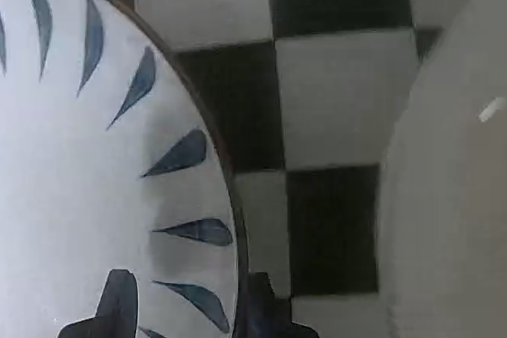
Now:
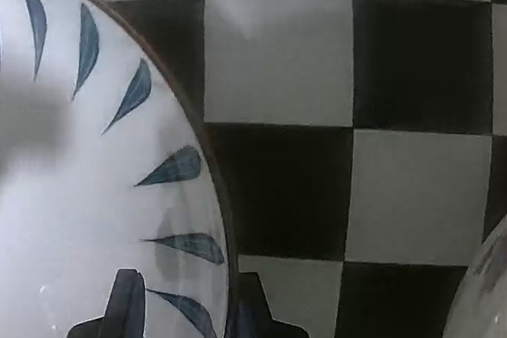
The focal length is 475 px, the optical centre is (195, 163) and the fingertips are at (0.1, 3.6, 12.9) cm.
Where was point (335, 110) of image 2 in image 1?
[256, 26]
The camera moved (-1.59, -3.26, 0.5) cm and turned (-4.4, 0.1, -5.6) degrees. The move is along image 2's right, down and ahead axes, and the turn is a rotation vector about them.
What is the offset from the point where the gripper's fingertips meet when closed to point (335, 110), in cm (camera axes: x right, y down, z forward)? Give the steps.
In image 1: (256, 26)
Lens distortion: small
Without the rotation = (256, 26) rotated by (4.4, -0.1, 5.6) degrees = (272, -8)
Parallax in y = -8 - 110 = -118 px
Pixels from centre = -8 - 163 = -171 px
Depth = (focal length * move down - pixels from centre * move ahead) / parallax = (475 * (-3.26) - (-171) * 0.5) / (-118) = (-1548.5 - (-85.5)) / (-118) = -1463 / (-118) = 12.4 cm
Right of the camera = (x - centre x) * depth / focal length = (335 - 195) * 12.4 / 475 = 3.7 cm
Down from the camera = (y - centre y) * depth / focal length = (110 - 163) * 12.4 / 475 = -1.4 cm
Offset = (right, down, depth) - fingertips = (3.7, -1.4, 12.4) - (0.1, 3.6, 12.9) = (3.6, -5.0, -0.5) cm
Between the fingers? no
